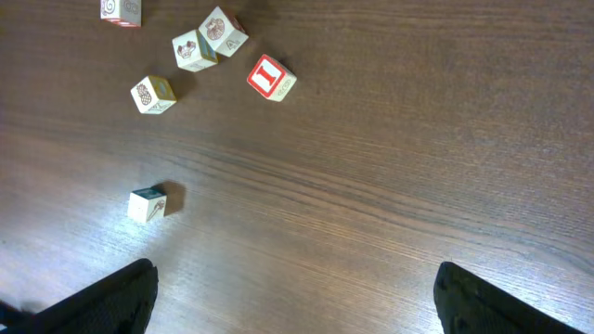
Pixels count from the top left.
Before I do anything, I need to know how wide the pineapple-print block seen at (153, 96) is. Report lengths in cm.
About 4.1 cm.

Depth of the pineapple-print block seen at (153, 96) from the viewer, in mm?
Somewhere near 327 mm.

